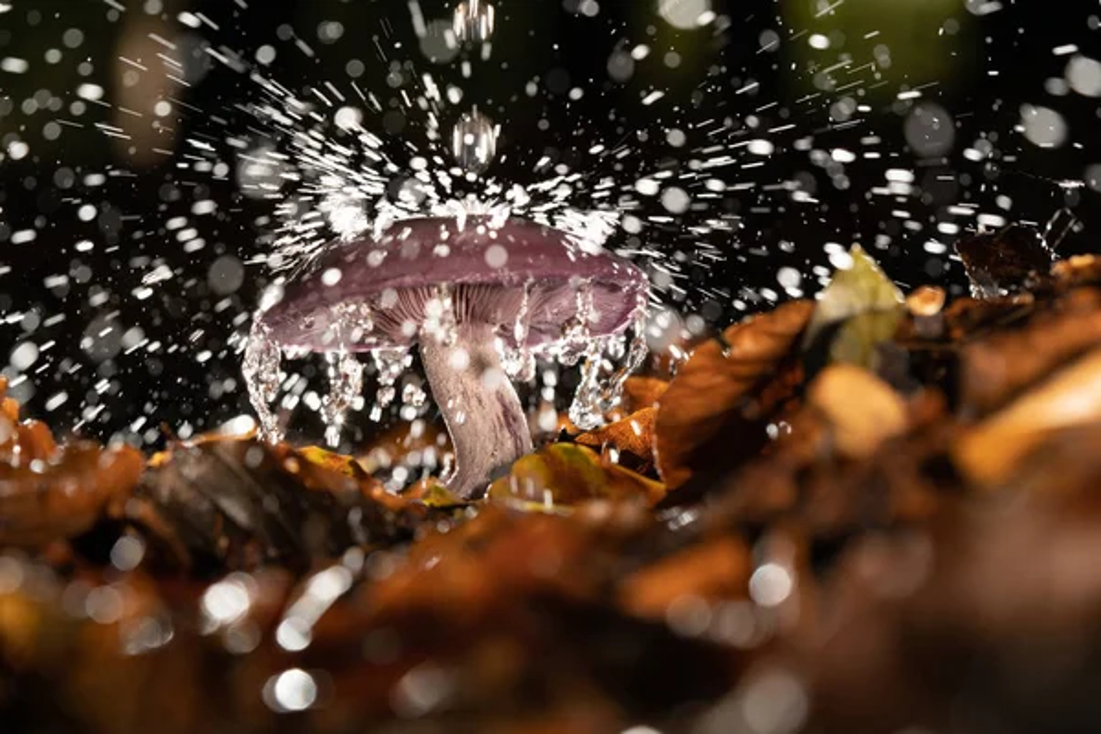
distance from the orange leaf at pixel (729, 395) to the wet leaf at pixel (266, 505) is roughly nine centimetres
